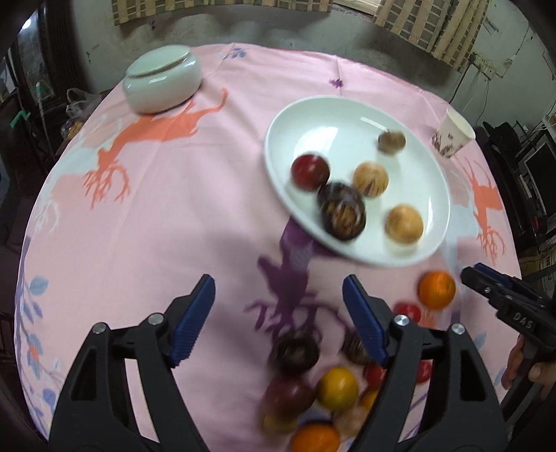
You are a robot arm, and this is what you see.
How far back from the lens is the surface at (340, 139) in centimeters? 27.4 cm
I'd like the distance from the camera to the surface at (432, 160). Use centimeters. 25.3 cm
Tell me: the surface at (172, 244) or the surface at (237, 160), which is nearer the camera? the surface at (172, 244)
